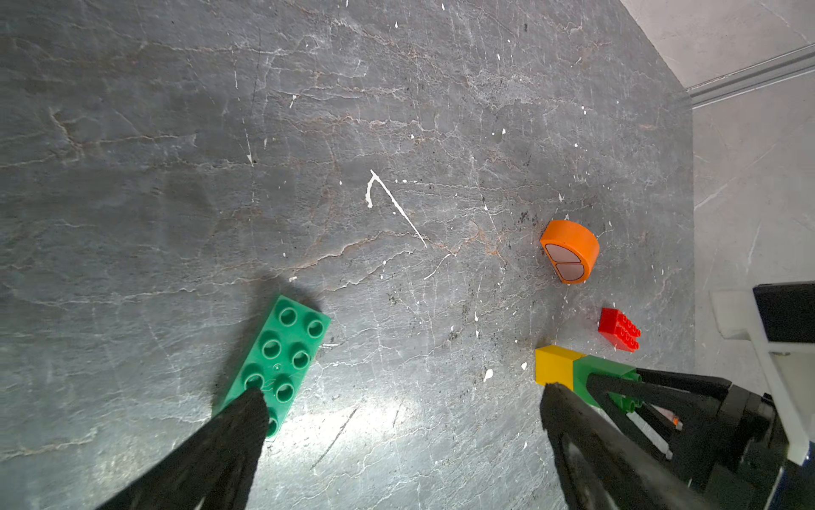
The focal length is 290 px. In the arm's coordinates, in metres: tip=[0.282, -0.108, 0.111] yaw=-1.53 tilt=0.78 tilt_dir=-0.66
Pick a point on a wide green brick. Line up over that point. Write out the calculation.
Wide green brick: at (279, 361)
Where the gripper would land: (321, 345)
Error right in the image ~ -0.027 m
Error up in the image ~ -0.002 m
Image right, in the arm's axes = (cos(yaw), sin(yaw)) = (cos(-1.53), sin(-1.53)) = (0.041, -0.999)
Image up, in the arm's axes = (-sin(yaw), cos(yaw)) = (0.999, 0.041)
Move = error right * image right + error up * image up = -0.027 * (0.041, -0.999) + (-0.002) * (0.999, 0.041) = (-0.003, 0.027) m
Goal = tip + move = (0.282, -0.108) + (-0.003, 0.027) = (0.279, -0.081) m
Distance to move = sqrt((-0.003)**2 + 0.027**2) = 0.027 m
Lined up to begin with (within 0.02 m)? 0.027 >= 0.02, so no
